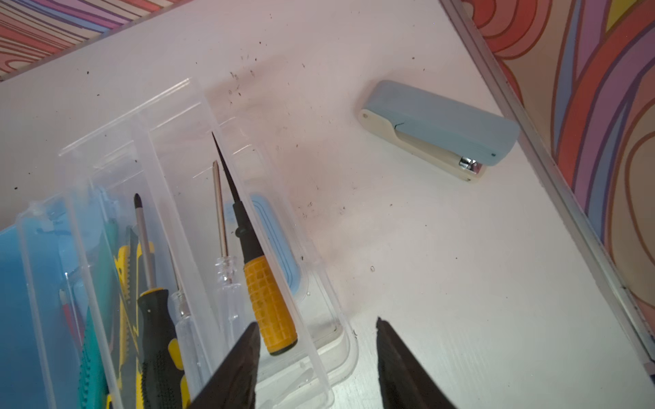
Which way should the camera pan to push the grey-blue stapler further from the centre of the view, left or right?
Answer:
left
A card covers exactly one half of the image, right or left. Which half must it be if the grey-blue stapler is showing?
Answer:
left
